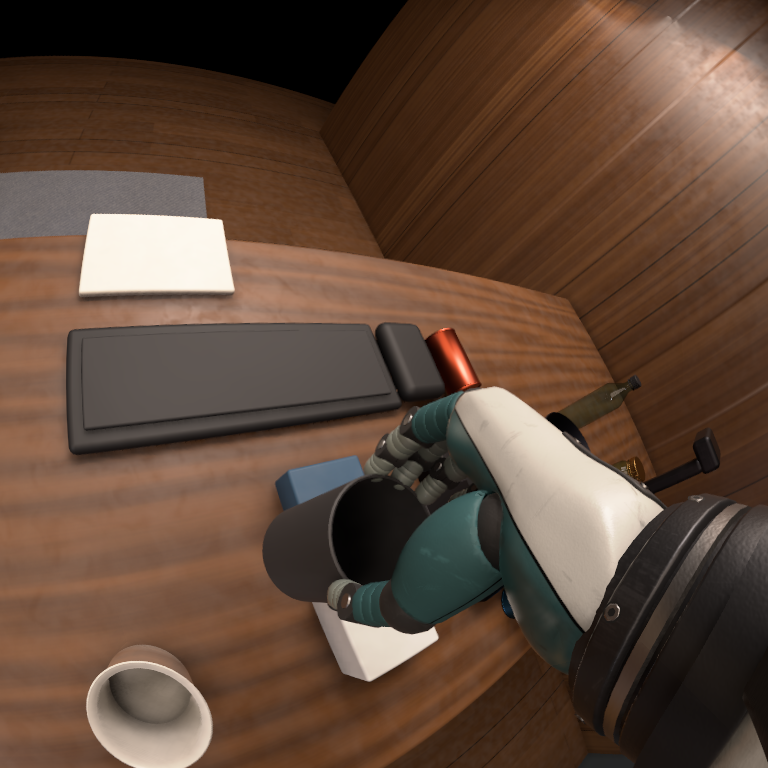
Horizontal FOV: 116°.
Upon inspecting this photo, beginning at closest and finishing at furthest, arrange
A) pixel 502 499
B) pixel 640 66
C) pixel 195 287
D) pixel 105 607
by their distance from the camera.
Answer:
pixel 502 499 < pixel 105 607 < pixel 195 287 < pixel 640 66

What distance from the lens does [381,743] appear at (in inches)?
11.77

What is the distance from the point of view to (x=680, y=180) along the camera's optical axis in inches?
35.81

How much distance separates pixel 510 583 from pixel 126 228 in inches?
23.56

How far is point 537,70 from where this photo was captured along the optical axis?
1224 mm

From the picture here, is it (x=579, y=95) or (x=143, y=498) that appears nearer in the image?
(x=143, y=498)

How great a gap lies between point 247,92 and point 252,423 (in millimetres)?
3409

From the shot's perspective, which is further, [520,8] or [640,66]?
[520,8]

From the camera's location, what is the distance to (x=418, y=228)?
6.307ft

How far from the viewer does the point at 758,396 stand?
80.1 centimetres

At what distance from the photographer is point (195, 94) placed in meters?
2.044

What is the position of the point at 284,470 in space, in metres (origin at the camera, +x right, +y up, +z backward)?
(-0.115, -0.100, -0.423)

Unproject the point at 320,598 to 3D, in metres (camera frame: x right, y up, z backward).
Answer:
(-0.036, -0.123, -0.193)

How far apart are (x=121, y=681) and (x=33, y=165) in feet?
7.136

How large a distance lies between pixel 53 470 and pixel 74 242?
1.057ft

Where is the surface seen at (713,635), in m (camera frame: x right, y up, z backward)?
(0.045, -0.034, -0.030)

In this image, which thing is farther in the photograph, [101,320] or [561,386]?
[561,386]

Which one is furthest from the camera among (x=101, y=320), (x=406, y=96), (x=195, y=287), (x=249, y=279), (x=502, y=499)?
(x=406, y=96)

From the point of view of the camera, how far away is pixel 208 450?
38.3 centimetres

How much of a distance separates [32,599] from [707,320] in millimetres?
1624

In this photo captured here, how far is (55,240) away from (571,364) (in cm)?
123.1

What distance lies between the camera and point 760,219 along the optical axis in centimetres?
71.2

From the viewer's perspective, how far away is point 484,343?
80.2cm
